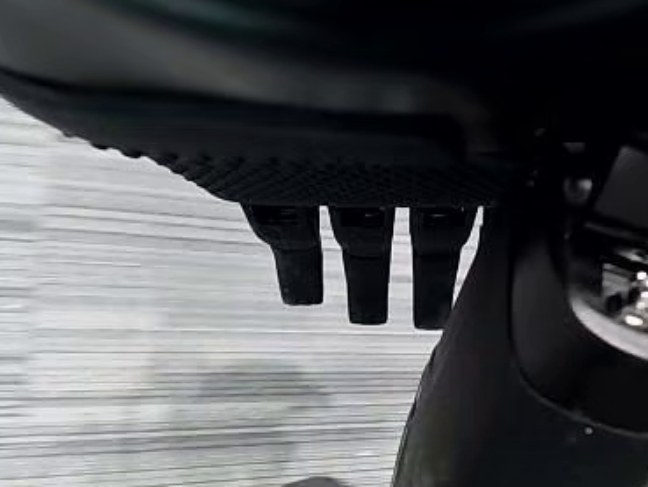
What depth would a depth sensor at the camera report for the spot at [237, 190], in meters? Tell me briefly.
Close to 0.089 m.
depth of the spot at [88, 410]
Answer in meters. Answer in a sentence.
The camera is 0.540 m from the spot at [88, 410].
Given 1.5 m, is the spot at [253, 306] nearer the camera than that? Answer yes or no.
yes
